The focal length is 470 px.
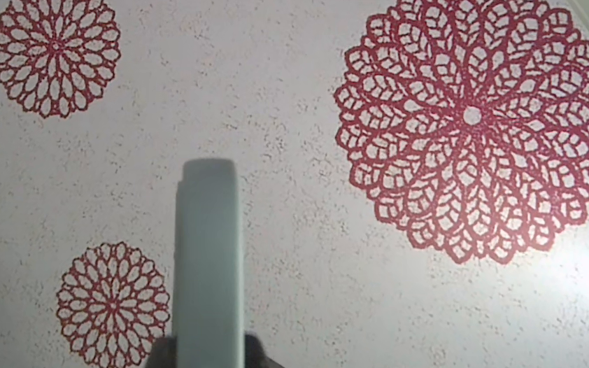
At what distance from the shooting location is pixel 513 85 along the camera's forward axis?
0.720 meters

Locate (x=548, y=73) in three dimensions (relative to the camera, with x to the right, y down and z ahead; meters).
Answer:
(0.348, -0.152, 0.723)

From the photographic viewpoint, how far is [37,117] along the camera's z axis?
661mm

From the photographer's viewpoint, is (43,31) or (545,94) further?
(545,94)

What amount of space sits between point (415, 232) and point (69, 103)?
1.762 feet

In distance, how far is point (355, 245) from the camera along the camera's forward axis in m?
0.721

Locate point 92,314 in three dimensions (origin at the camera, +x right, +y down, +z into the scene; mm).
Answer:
(-301, 179, 696)

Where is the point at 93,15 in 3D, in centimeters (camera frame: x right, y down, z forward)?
(-30.9, -24.0, 65.4)

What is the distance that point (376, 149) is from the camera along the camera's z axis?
71.1cm

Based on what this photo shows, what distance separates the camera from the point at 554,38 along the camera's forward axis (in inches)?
28.31

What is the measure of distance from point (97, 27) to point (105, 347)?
1.464 feet

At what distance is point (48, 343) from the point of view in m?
0.693

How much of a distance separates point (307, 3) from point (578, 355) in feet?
1.891

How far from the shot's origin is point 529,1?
712 millimetres

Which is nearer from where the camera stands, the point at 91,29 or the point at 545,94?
the point at 91,29

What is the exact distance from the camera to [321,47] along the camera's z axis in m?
0.690

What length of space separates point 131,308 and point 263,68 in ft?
1.258

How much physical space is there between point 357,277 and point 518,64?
0.363 meters

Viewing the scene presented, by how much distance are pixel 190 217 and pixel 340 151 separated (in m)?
0.637

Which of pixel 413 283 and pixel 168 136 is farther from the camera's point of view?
pixel 413 283

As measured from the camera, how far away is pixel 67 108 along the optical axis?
66.4 centimetres
